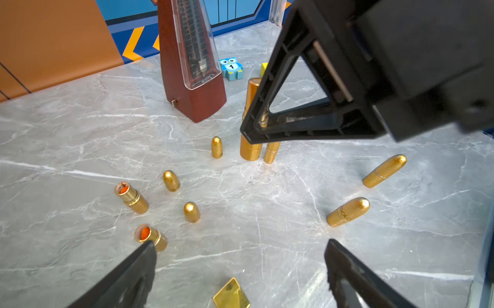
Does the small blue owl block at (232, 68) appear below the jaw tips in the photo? No.
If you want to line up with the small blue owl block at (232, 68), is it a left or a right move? Aligning the TCP with the small blue owl block at (232, 68) requires a shift to the left.
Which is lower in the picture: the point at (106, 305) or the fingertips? The point at (106, 305) is lower in the picture.
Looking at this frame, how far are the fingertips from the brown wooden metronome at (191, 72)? Distance from the claw tips to the brown wooden metronome at (191, 72) is estimated at 27.3 cm.
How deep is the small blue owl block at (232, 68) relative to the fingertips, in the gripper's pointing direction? The fingertips would come level with the small blue owl block at (232, 68) after a forward move of 40.2 cm.
